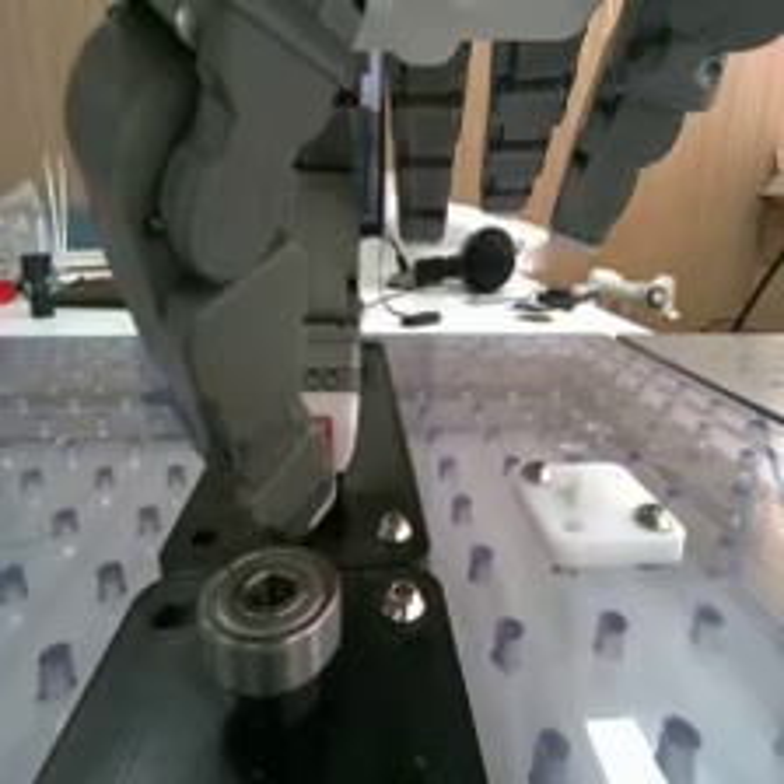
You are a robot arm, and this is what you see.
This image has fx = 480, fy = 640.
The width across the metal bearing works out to 2.3 cm.
